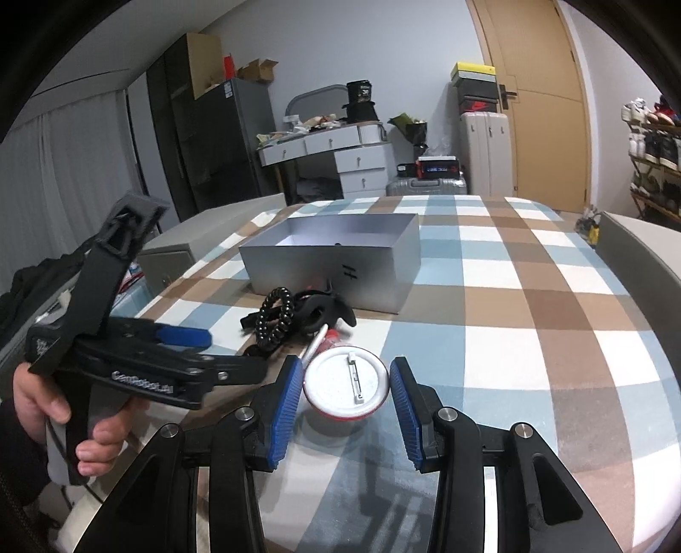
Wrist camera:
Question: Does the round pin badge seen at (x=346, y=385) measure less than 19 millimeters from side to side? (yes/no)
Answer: no

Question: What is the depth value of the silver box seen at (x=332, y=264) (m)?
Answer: 0.231

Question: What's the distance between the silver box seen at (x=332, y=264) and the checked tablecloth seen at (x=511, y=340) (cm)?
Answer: 16.5

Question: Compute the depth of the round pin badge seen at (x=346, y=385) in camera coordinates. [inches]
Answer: 4.7

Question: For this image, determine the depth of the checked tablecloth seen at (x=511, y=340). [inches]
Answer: 6.9

